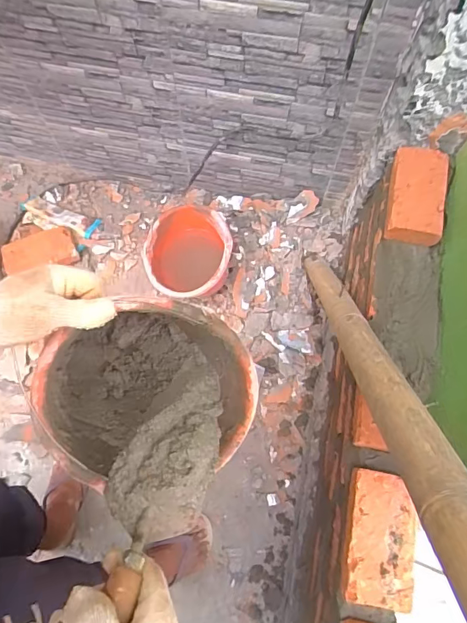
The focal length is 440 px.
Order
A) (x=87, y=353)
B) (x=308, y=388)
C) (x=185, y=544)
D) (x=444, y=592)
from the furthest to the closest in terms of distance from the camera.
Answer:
1. (x=444, y=592)
2. (x=308, y=388)
3. (x=185, y=544)
4. (x=87, y=353)

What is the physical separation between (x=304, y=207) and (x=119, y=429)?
900 millimetres

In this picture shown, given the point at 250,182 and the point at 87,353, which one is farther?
the point at 250,182

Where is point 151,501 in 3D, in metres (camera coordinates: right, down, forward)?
(-0.078, 0.181, 0.415)

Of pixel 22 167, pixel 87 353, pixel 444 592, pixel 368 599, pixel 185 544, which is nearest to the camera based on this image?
pixel 87 353

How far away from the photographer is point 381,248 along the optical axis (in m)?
0.86

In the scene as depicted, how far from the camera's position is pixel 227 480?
1.10 m

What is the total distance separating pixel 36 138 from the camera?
129.8 cm

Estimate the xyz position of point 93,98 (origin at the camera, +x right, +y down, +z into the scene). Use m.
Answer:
(-0.350, -0.533, 1.091)

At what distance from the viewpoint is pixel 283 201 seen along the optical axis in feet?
4.18

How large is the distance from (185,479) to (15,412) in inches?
36.65

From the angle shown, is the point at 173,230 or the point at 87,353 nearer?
the point at 87,353

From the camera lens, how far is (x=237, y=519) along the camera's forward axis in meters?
1.07

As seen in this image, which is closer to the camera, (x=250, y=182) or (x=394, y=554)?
(x=394, y=554)

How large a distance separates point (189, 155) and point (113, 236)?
33.2 cm

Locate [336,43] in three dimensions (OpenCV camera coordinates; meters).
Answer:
(0.192, -0.500, 0.815)

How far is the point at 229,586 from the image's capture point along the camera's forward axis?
1022mm

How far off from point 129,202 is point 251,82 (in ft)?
1.89

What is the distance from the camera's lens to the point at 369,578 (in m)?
0.67

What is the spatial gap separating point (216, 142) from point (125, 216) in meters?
0.38

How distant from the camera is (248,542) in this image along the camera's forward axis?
1052 mm

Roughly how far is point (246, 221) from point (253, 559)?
895 mm

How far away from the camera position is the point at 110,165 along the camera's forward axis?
1342 millimetres
